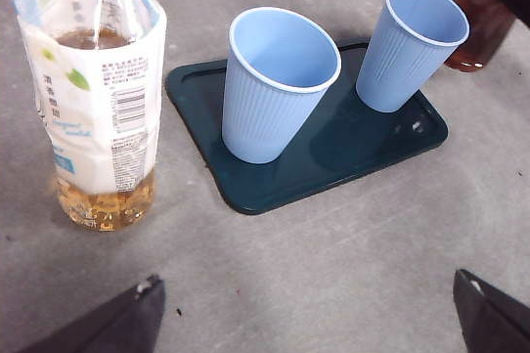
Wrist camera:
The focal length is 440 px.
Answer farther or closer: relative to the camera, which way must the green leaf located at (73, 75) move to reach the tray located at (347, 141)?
farther
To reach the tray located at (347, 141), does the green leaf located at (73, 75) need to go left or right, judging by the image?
right
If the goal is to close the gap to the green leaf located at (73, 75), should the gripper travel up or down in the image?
up
